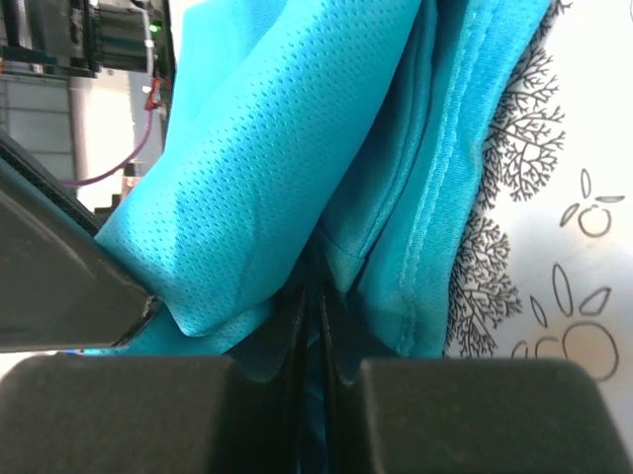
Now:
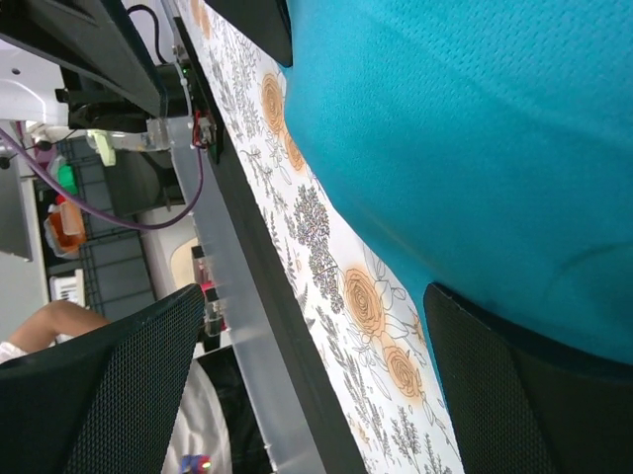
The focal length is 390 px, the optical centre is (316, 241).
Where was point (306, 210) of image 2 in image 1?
hidden
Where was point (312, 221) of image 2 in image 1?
hidden
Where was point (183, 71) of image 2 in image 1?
[152, 29]
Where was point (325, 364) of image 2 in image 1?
hidden
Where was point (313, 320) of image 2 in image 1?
hidden
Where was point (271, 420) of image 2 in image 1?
hidden
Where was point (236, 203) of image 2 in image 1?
hidden
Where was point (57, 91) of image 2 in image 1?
out of view
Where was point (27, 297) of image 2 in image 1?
out of view
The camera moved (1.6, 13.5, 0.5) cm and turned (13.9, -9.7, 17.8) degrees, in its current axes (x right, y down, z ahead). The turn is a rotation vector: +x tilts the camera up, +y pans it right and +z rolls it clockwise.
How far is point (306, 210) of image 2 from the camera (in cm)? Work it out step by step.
Same point in image 1: hidden, so can't triangulate
Estimated depth ≈ 25.7 cm
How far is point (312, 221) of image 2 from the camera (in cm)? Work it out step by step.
Same point in image 1: hidden, so can't triangulate
Estimated depth ≈ 25.2 cm
